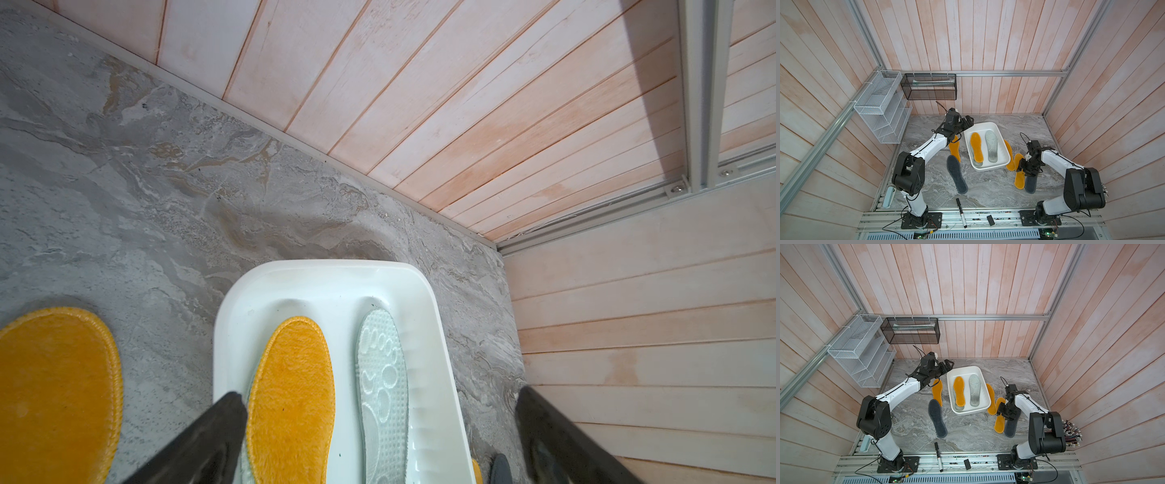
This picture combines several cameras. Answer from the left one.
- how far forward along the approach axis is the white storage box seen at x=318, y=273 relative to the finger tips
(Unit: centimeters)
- 15.2 centimeters
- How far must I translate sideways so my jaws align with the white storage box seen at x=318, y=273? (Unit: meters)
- left by 0.058 meters
